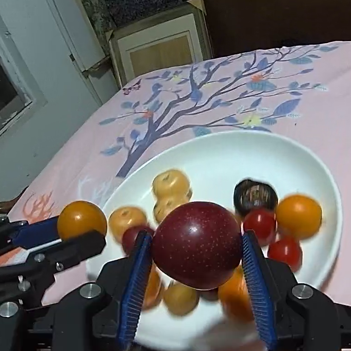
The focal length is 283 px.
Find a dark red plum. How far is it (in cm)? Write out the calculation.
Position in the image: (198, 251)
Edge pixels: (163, 219), (235, 269)
Size in pixels = √((235 − 163)² + (269 − 219)²) = 88 px
Physical size ≈ 3.6 cm
Depth = focal length × physical size / size in pixels = 283 × 3.6 / 88 = 11.6 cm
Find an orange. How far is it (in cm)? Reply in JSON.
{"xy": [82, 219], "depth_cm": 17.9}
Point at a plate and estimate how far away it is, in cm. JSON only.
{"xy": [241, 152], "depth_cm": 33.7}
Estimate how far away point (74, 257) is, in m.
0.157
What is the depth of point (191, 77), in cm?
62.7
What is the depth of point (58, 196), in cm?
43.3
